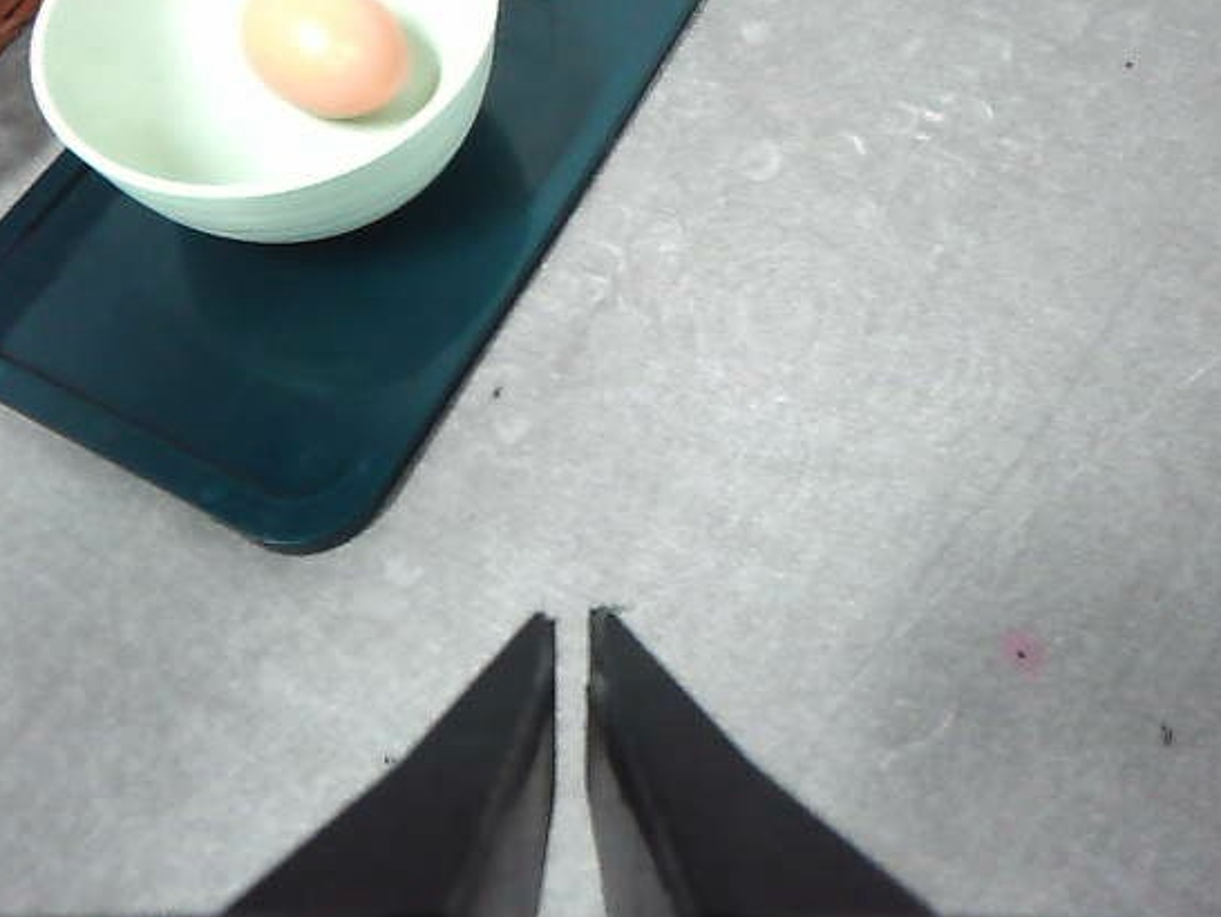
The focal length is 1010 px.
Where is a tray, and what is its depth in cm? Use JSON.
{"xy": [269, 381], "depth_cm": 30.2}
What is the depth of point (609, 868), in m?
0.10
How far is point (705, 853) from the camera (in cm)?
7.4
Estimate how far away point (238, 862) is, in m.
0.25
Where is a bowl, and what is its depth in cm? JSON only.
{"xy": [150, 90], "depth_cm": 31.6}
